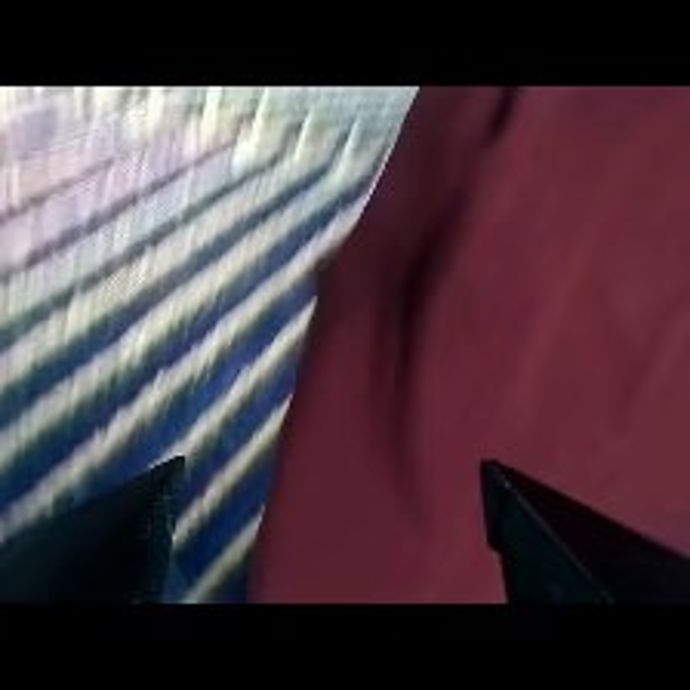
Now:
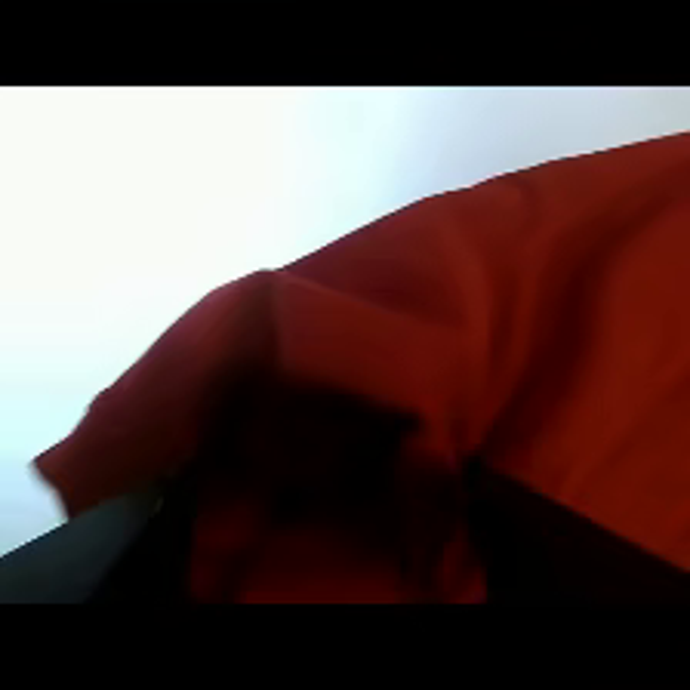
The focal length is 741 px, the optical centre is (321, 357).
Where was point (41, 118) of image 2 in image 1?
out of view
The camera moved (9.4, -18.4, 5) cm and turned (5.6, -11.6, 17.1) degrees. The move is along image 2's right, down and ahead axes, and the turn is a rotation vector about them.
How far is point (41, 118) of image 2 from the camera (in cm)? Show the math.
In image 1: out of view, so can't triangulate
Depth by eye ~ 18.7 cm
